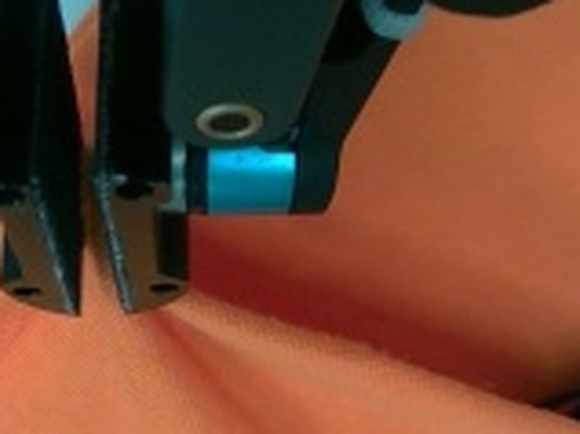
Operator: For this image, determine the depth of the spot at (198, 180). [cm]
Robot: approximately 9.0 cm
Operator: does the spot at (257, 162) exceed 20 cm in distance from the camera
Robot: no
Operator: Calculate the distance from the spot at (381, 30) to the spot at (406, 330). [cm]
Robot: approximately 8.5 cm
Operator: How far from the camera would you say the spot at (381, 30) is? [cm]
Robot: approximately 7.4 cm
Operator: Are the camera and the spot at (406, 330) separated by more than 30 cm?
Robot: no
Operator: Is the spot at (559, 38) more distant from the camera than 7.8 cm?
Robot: yes
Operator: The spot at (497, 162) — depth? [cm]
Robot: approximately 13.2 cm
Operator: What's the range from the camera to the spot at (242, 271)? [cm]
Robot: approximately 14.1 cm
